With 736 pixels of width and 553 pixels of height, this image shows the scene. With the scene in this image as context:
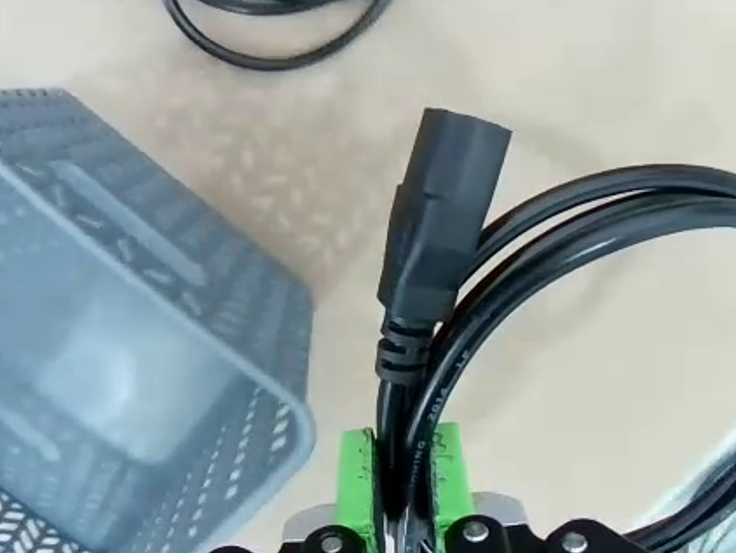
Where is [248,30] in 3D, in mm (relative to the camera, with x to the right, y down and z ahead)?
(-61, -122, 296)

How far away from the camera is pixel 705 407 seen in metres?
0.37

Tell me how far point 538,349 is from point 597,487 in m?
0.12

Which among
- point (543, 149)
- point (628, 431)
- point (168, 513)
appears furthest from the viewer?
point (628, 431)

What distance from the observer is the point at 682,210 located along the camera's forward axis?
0.12 meters

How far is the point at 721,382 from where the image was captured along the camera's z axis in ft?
1.20

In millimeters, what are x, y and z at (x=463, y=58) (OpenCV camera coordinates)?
(46, -108, 299)

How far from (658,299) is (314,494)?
0.817 ft

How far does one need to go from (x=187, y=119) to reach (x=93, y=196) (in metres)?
0.09

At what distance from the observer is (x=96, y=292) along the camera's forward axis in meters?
0.34

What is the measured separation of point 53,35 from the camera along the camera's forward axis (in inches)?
11.60

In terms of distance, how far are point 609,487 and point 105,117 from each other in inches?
15.43

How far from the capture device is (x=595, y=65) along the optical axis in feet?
0.97

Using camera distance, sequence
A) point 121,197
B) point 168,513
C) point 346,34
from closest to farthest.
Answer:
point 121,197 < point 346,34 < point 168,513

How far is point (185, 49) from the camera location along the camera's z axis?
0.30m

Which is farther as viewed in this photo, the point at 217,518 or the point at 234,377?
the point at 234,377

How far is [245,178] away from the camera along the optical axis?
32.3 cm

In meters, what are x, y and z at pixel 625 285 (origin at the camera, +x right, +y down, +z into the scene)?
(0.147, 0.005, 0.342)

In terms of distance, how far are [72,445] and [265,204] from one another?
0.708 feet

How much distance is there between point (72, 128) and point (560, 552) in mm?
275

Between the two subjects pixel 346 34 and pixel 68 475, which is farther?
pixel 68 475

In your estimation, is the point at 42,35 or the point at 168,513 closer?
the point at 42,35

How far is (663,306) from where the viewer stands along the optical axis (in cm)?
34.6
